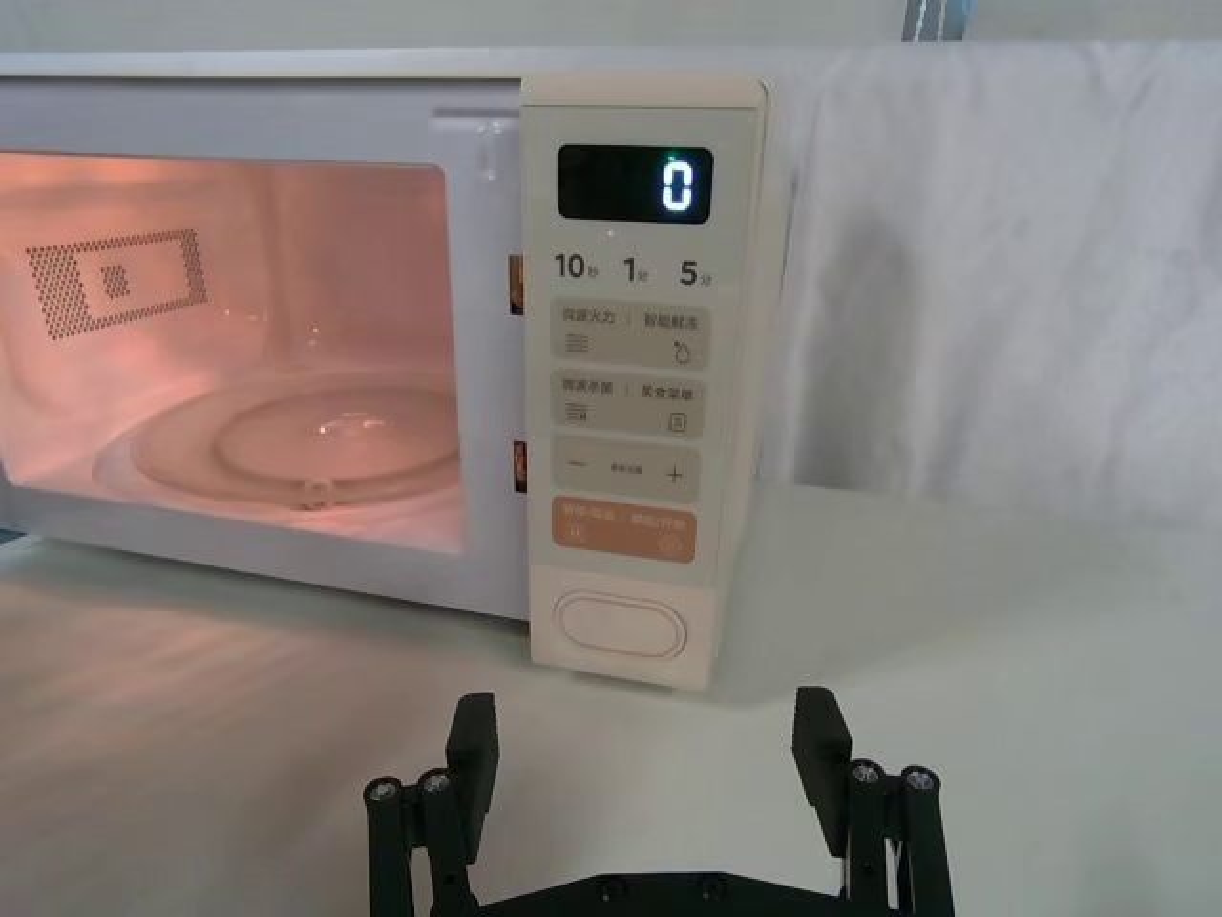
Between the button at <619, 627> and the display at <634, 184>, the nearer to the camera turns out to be the display.
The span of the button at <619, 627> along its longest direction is 5.6 cm.
